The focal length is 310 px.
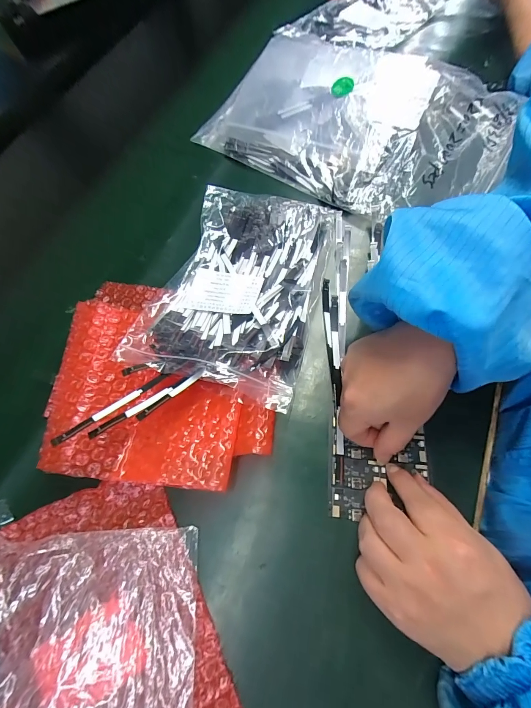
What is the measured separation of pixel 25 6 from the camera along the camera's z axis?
23.93 inches

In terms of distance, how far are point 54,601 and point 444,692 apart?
0.840 ft

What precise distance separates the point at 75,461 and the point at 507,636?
0.29 metres

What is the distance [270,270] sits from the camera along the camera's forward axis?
0.32 metres

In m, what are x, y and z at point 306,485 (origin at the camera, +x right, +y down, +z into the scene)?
(0.033, 0.105, 0.251)

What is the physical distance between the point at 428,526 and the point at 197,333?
223 millimetres

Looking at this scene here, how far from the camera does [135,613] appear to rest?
0.22 metres

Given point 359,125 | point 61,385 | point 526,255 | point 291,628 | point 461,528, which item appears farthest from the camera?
point 359,125

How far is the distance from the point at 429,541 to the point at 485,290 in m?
0.15

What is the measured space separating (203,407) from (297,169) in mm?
298

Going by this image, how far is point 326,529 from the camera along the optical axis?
234 mm

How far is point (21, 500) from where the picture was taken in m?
0.28

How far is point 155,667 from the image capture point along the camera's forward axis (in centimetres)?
20.5

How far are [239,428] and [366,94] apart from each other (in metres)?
0.38

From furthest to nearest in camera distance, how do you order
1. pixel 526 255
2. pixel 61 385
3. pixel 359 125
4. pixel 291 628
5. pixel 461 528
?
pixel 359 125 > pixel 61 385 > pixel 291 628 > pixel 461 528 > pixel 526 255

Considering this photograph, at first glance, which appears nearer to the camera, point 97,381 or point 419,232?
point 419,232

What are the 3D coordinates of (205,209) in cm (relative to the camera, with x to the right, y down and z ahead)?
(-6.8, -16.3, 35.4)

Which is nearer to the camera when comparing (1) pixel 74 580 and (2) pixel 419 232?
(2) pixel 419 232

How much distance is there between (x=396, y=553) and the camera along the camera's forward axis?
7.62 inches

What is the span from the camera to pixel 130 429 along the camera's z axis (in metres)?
0.26

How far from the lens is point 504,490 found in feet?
0.74

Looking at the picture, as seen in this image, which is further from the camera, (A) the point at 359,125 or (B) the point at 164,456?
(A) the point at 359,125

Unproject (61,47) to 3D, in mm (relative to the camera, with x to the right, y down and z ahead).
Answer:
(-442, -662, 679)
